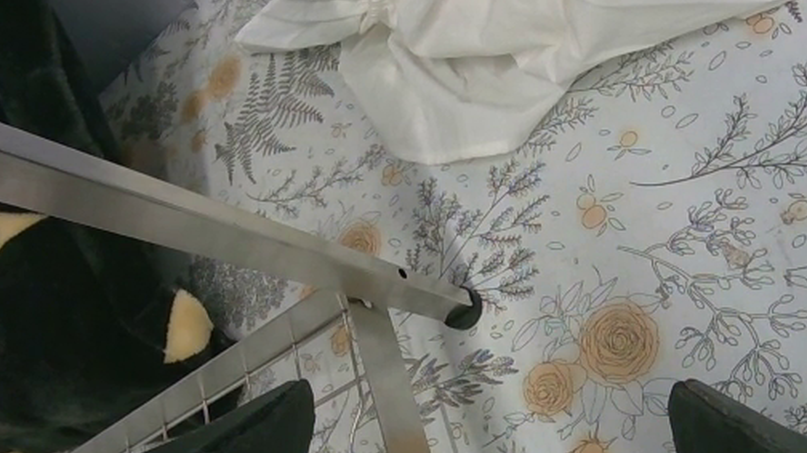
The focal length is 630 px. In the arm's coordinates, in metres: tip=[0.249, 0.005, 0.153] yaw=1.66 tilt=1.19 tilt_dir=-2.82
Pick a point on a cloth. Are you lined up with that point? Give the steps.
Cloth: pixel (466, 26)
Spot straight below the gripper: (670, 429)
Gap right in the picture ≈ -0.082 m
Gap up in the picture ≈ 0.214 m
Picture right, in the arm's axes = (cos(yaw), sin(yaw)) = (cos(1.66), sin(1.66)) = (-0.089, 0.996)
Picture up, in the arm's axes = (-sin(yaw), cos(yaw)) = (-0.996, -0.089)
Move = gap right · picture right + gap up · picture up = -0.082 · (-0.089, 0.996) + 0.214 · (-0.996, -0.089) = (-0.206, -0.101) m
Target = tip + move = (0.249, 0.005) + (-0.206, -0.101) = (0.043, -0.096) m
Distance to move = √((-0.206)² + (-0.101)²) = 0.229 m
Lined up (within 0.02 m)? 0.229 ≥ 0.02, so no
